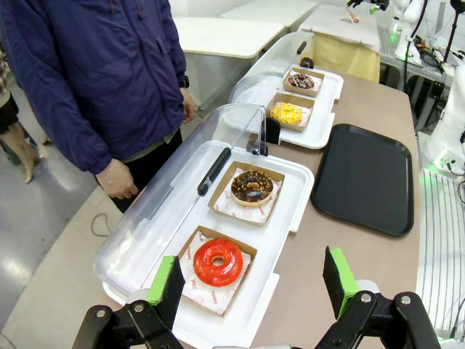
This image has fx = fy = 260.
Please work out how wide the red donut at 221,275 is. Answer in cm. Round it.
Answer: ~9 centimetres.
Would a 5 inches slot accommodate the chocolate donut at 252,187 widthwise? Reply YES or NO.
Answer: YES.
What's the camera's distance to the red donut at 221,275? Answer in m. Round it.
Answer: ~0.44 metres.
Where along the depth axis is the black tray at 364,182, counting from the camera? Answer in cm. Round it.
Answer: ~61 centimetres.
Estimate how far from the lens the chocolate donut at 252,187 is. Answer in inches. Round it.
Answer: ~23 inches.
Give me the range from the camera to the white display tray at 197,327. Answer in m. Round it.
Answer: ~0.41 metres.
